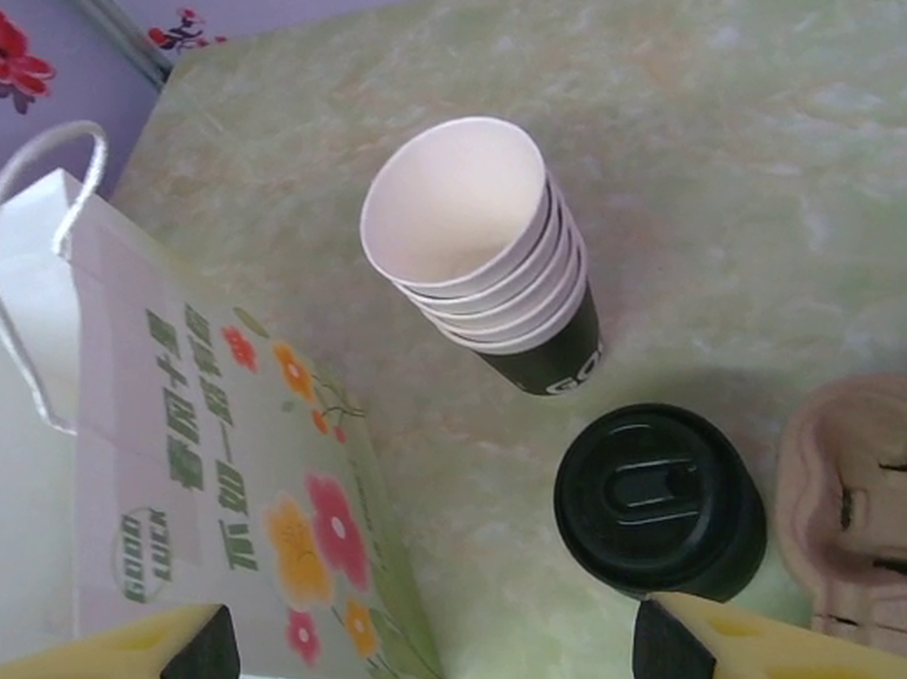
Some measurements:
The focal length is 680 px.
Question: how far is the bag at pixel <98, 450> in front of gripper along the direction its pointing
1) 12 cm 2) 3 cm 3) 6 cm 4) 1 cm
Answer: 1

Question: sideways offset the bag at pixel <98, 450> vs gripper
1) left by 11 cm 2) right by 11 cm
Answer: 1

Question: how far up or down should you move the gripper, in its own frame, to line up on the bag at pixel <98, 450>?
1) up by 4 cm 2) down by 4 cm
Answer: 2

